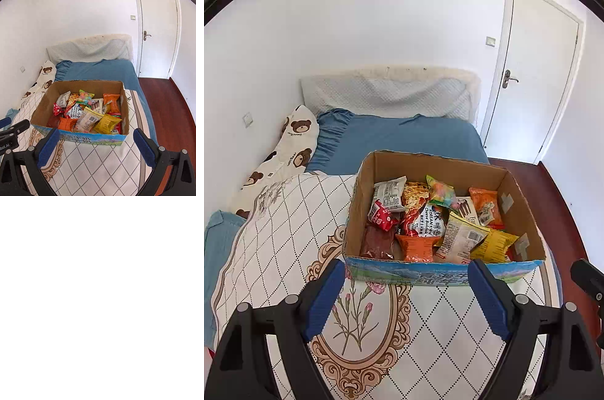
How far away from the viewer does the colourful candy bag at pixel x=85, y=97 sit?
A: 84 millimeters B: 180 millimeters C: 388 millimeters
C
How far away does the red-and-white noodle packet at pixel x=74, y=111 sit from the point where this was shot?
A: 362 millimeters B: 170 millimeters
A
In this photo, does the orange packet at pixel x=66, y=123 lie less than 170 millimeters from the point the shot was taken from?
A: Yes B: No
B
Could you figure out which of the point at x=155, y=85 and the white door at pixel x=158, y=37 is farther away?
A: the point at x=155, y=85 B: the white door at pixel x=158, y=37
A
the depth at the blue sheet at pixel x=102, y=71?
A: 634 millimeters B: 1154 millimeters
B
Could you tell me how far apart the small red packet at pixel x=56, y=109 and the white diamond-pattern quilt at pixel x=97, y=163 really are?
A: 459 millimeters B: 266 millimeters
B
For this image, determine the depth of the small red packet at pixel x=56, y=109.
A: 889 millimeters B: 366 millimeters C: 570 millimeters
B
